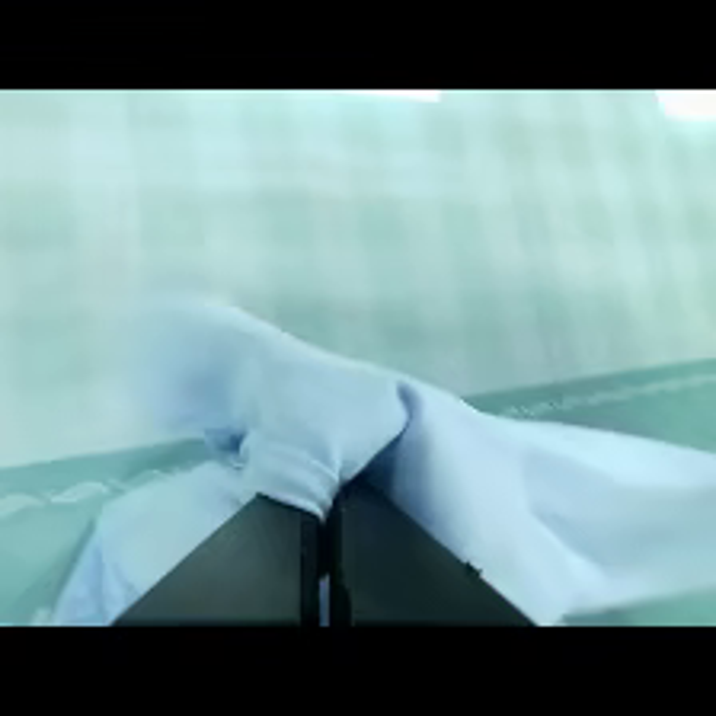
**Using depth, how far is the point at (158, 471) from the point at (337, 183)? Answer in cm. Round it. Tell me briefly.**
Estimated: 24 centimeters.

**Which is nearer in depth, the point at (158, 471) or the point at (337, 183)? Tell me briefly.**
The point at (158, 471), it seems.

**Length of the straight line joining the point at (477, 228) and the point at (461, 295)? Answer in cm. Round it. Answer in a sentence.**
It's about 6 centimeters.

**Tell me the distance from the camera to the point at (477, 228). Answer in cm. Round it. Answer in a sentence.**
The point at (477, 228) sits about 61 centimeters away.

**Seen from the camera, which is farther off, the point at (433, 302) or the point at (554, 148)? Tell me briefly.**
The point at (554, 148).

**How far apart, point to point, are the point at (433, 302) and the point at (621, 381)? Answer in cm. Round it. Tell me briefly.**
About 20 centimeters apart.

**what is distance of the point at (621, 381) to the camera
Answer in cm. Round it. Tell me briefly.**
Around 65 centimeters.

